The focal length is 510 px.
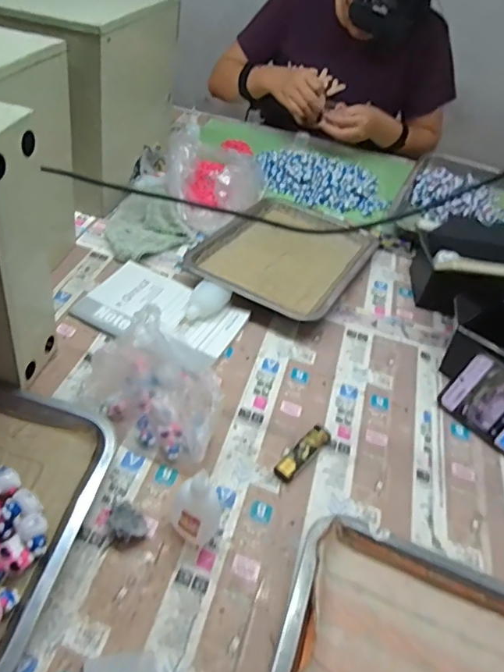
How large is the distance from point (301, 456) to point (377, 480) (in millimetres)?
80

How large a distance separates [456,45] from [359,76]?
42.82 inches

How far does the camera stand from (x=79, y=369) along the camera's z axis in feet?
1.834

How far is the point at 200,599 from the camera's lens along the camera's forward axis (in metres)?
0.416

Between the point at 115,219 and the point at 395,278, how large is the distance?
1.433 ft

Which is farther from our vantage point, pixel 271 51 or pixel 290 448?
pixel 271 51

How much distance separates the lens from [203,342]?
0.620 metres

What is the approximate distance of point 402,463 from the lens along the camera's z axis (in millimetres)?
557

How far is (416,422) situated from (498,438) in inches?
3.23

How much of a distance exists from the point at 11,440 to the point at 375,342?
1.486 feet

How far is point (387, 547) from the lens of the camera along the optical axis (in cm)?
46.4

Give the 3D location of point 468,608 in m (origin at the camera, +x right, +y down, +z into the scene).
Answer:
(0.174, 0.223, 0.455)

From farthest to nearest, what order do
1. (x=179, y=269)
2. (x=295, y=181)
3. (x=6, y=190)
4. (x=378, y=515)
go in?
(x=295, y=181), (x=179, y=269), (x=6, y=190), (x=378, y=515)

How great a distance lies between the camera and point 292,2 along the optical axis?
1.026m

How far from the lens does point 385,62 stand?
107.5cm

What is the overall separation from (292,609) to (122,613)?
0.432 feet

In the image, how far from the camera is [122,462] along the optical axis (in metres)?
0.485

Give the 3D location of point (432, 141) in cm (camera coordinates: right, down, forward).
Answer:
(37.9, -42.0, 115.3)

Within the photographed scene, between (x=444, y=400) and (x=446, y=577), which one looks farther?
(x=444, y=400)

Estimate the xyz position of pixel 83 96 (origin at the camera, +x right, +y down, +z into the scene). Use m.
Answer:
(-0.236, -0.335, 0.680)

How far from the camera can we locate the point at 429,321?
0.737 meters

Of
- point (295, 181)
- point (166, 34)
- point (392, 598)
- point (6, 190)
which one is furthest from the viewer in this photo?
point (295, 181)

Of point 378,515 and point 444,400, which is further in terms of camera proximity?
point 444,400
